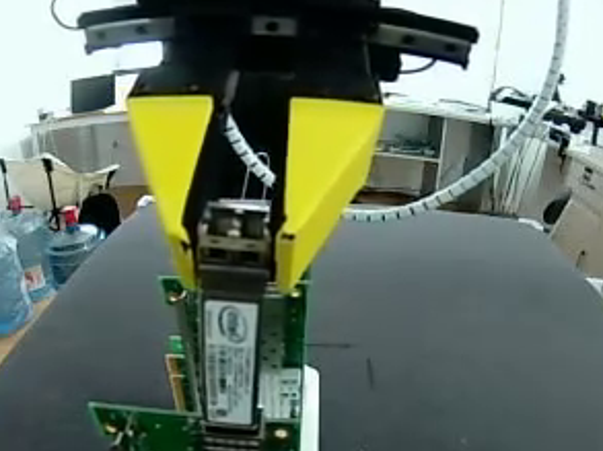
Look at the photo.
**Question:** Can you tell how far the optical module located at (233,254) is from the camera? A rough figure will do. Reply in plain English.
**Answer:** That's 4 inches.

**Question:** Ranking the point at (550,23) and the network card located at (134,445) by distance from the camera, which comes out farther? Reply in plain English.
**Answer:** Looks like the point at (550,23).

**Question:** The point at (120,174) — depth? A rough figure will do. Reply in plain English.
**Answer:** The camera is 123 inches from the point at (120,174).

